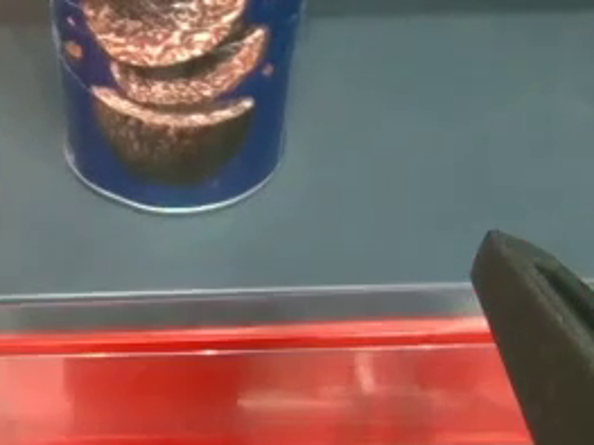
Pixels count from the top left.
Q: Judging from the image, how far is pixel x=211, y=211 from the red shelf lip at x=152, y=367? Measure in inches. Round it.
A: 2 in
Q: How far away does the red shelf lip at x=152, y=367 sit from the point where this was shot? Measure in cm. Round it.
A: 19 cm
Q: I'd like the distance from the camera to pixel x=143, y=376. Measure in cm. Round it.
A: 19 cm
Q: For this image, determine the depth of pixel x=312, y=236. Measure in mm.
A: 215 mm
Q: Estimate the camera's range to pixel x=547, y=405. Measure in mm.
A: 111 mm
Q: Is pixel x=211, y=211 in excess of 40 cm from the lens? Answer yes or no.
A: no
